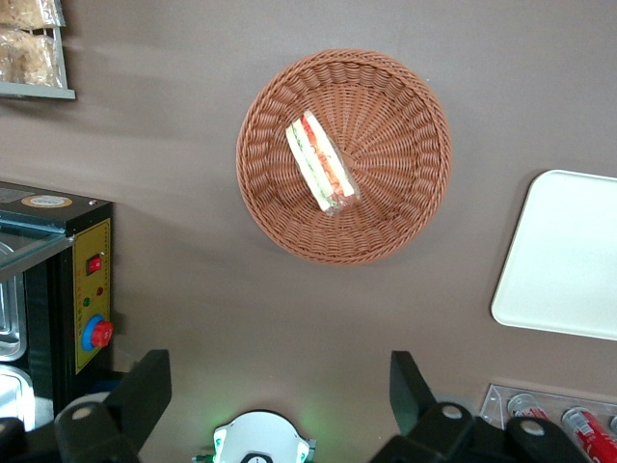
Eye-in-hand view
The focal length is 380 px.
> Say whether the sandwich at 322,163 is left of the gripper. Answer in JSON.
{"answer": false}
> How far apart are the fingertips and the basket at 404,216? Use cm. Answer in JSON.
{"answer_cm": 42.6}
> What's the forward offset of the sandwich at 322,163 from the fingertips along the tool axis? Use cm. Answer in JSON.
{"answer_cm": 33.0}
